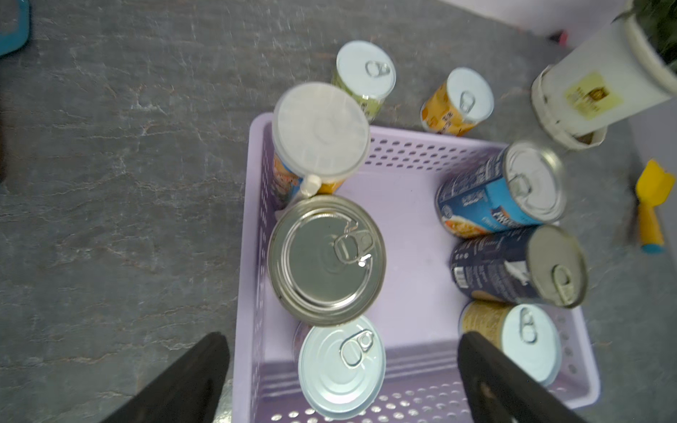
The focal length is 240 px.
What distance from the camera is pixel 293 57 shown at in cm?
33.7

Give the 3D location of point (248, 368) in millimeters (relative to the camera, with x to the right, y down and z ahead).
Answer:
(-62, 100, 168)

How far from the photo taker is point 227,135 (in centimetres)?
28.7

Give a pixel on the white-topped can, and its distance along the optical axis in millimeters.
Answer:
(342, 368), 205 millimeters

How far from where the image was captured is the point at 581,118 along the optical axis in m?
0.414

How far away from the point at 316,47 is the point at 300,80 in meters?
0.062

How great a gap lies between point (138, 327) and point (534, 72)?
725mm

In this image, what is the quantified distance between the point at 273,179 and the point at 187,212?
12.5 cm

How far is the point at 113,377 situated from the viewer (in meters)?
0.213

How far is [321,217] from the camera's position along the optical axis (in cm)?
17.8

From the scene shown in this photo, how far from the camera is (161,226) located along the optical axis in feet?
0.814

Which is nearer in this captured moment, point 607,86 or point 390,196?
point 390,196

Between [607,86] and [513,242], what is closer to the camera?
[513,242]

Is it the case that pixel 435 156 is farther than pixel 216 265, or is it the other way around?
pixel 435 156

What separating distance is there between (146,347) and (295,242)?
18.1cm

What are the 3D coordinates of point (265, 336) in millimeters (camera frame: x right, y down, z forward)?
(-74, 117, 247)

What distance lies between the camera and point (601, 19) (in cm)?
50.7

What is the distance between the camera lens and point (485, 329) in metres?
0.274
